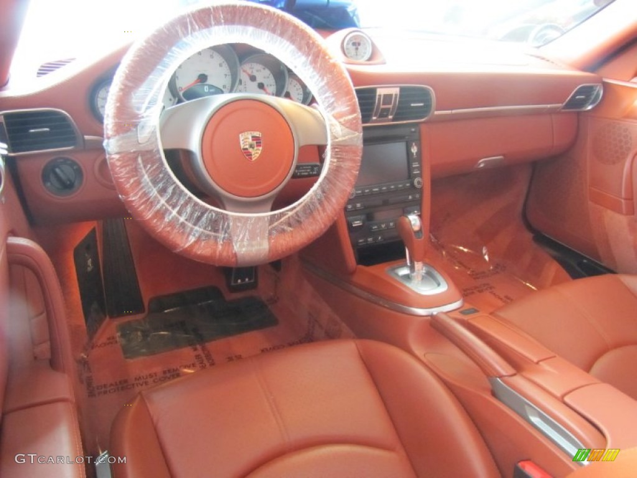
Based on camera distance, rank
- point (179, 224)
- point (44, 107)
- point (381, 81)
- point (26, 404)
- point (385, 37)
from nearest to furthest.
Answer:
point (26, 404) → point (179, 224) → point (44, 107) → point (381, 81) → point (385, 37)

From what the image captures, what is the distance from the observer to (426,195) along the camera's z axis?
5.55 ft

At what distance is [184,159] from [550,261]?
69.3 inches

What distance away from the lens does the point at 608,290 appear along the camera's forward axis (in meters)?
1.56

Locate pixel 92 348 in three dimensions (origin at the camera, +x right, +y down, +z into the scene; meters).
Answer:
(-0.71, 0.34, 1.65)

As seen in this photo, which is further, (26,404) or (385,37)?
(385,37)

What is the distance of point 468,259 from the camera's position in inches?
91.6

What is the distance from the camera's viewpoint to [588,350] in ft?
4.49

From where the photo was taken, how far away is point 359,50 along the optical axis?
5.11ft

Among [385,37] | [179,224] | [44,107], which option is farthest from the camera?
[385,37]

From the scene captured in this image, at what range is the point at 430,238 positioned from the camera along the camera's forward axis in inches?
92.5

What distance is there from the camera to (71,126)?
117 centimetres

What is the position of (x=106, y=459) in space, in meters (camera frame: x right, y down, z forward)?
(-0.41, 0.42, 1.00)

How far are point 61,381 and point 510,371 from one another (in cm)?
85

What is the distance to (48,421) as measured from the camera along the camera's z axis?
766 millimetres

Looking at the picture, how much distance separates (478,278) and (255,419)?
142 centimetres

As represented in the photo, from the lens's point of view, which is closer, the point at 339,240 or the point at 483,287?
the point at 339,240

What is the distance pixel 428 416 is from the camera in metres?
1.05

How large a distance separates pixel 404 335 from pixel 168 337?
2.64 ft

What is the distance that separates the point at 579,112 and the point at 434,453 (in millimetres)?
1646

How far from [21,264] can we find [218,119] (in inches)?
16.7

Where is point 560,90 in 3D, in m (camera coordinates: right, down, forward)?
(0.89, -0.54, 1.92)

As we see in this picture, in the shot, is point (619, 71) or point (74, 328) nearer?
point (74, 328)
